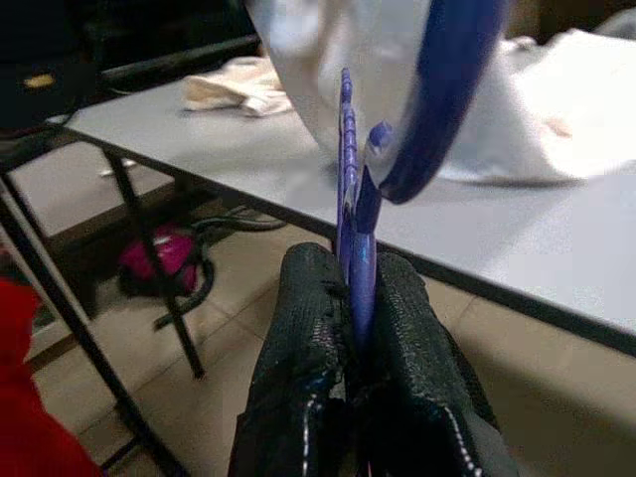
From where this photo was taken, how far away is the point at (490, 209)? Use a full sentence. Measured from the camera, the point at (490, 209) is 0.290 m away.
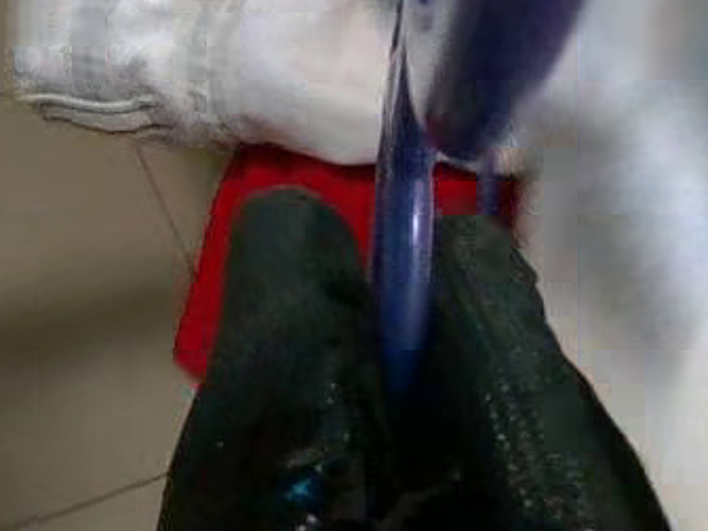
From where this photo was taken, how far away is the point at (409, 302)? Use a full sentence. Measured from the camera, the point at (409, 302) is 0.076 m away.
